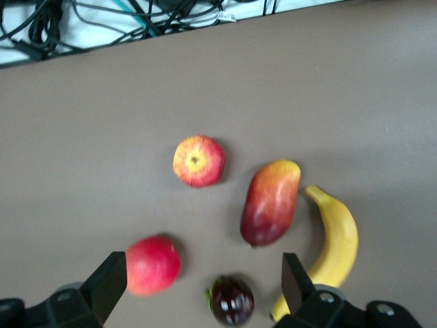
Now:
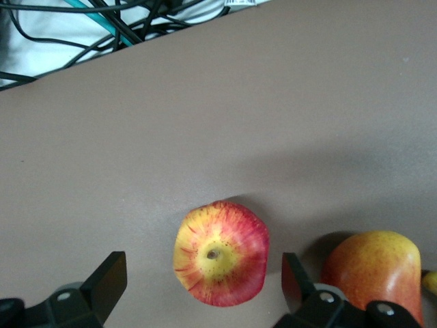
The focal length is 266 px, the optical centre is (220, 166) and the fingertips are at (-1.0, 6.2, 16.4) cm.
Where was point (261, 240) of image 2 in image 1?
[219, 154]
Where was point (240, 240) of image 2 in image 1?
[208, 152]
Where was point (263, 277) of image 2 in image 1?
[218, 173]
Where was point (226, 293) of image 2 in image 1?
[199, 179]
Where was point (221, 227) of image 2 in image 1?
[199, 145]
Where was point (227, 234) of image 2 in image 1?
[202, 149]
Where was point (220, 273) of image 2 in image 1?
[196, 169]
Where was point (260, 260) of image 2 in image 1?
[217, 163]
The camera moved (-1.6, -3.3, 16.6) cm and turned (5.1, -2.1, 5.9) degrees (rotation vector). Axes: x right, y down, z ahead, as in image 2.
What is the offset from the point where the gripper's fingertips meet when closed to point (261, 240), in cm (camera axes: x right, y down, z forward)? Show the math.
Match in image 1: (219, 154)
Lens distortion: small
With the camera's turn undone = (219, 154) rotated by (-5.1, 2.1, -5.9) degrees = (229, 177)
Parallax in y = 177 - 240 = -63 px
Pixels from centre = 177 - 166 = 11 px
Depth = (focal length * move down - pixels from centre * move ahead) / parallax = (266 * (-3.3) - 11 * 16.6) / (-63) = (-877.8 - 182.6) / (-63) = -1060.4 / (-63) = 16.8 cm
Right of the camera = (x - centre x) * depth / focal length = (261 - 220) * 16.8 / 266 = 2.6 cm
Down from the camera = (y - centre y) * depth / focal length = (240 - 166) * 16.8 / 266 = 4.7 cm
From the fingertips = (right, down, depth) - fingertips = (2.6, 4.7, 16.8) - (-1.0, 6.2, 16.4) = (3.6, -1.5, 0.4) cm
Would the fingertips close on that exact spot? maybe
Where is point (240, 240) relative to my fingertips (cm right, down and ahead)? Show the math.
Match in image 1: (208, 152)
Lens distortion: small
With the camera's turn undone = (208, 152) rotated by (-5.1, 2.1, -5.9) degrees = (218, 176)
Parallax in y = 176 - 240 = -64 px
Pixels from centre = 176 - 166 = 10 px
Depth = (focal length * move down - pixels from centre * move ahead) / parallax = (266 * (-3.3) - 10 * 16.6) / (-64) = (-877.8 - 166) / (-64) = -1043.8 / (-64) = 16.3 cm
Right of the camera = (x - centre x) * depth / focal length = (240 - 220) * 16.3 / 266 = 1.2 cm
Down from the camera = (y - centre y) * depth / focal length = (240 - 166) * 16.3 / 266 = 4.5 cm
From the fingertips = (right, down, depth) - fingertips = (1.2, 4.5, 16.3) - (-1.0, 6.2, 16.4) = (2.2, -1.7, -0.1) cm
Would the fingertips close on that exact spot? maybe
